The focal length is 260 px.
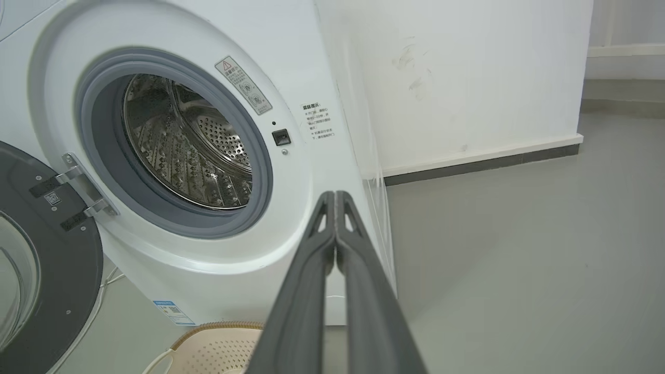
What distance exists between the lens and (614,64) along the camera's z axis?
1.08 metres

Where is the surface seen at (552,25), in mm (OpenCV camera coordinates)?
(617, -442, 678)

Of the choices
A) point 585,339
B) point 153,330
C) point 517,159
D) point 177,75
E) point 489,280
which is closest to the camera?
point 177,75

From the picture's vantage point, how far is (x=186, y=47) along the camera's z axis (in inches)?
12.56

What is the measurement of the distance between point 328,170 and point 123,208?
43.7 centimetres

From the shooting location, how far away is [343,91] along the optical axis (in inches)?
13.08

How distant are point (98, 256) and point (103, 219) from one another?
0.07 meters

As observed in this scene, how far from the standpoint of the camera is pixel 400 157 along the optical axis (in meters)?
0.97

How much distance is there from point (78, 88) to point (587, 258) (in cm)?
103.5

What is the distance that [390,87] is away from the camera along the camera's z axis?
2.773 ft

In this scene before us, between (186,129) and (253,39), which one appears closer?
(253,39)

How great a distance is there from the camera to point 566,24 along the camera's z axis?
672 millimetres

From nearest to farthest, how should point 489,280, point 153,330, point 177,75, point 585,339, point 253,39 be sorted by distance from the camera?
point 253,39, point 177,75, point 585,339, point 489,280, point 153,330

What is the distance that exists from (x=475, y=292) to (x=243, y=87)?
2.070 feet

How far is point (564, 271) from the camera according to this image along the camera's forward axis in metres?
0.55

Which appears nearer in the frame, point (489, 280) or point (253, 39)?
point (253, 39)

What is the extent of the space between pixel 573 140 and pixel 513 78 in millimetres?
309

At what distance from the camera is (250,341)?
0.52m

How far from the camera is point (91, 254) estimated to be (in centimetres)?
46.9

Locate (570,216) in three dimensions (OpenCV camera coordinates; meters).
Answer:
(0.644, 0.086, 0.664)

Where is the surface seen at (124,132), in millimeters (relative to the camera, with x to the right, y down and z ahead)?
(-404, -102, 496)

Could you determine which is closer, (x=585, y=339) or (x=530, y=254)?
(x=585, y=339)

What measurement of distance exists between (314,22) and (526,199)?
2.665ft
